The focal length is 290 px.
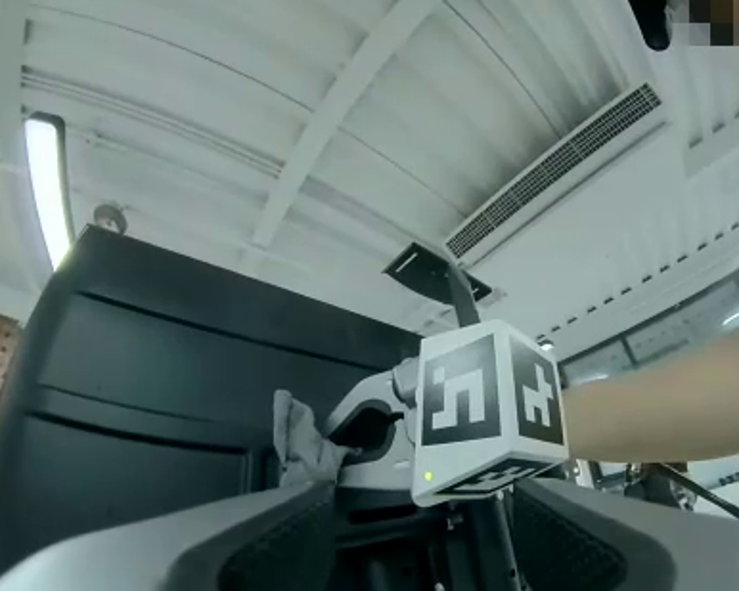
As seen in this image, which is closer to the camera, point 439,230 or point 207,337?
point 207,337

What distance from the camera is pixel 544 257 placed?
1720 mm

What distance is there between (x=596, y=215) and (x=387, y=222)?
51.18 inches

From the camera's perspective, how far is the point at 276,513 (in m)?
0.059

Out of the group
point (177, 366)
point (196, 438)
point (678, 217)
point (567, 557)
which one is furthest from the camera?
point (678, 217)

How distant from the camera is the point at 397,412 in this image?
19.9 centimetres

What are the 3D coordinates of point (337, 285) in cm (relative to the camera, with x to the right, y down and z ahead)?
(-25.2, -7.8, 234.6)

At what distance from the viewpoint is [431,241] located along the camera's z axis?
2.030 meters

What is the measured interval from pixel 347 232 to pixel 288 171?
60.2 centimetres

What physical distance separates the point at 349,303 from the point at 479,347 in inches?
93.88

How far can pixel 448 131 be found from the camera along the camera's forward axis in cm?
140.9

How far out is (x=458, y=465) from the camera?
0.384 ft

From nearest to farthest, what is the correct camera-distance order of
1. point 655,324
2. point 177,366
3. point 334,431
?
point 334,431 → point 177,366 → point 655,324

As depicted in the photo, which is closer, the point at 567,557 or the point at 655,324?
the point at 567,557

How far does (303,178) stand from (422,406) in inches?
60.17

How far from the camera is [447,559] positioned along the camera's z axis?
10.22 inches

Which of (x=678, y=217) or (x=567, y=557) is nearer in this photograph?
(x=567, y=557)

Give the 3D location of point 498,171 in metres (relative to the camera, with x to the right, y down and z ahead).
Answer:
(0.738, -0.766, 1.584)

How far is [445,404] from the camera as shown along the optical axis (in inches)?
5.51

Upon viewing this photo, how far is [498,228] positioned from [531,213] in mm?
207

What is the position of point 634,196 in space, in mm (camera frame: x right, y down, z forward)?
(1505, -660, 1264)

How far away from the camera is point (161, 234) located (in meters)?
1.770

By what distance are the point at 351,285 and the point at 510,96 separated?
5.491 ft
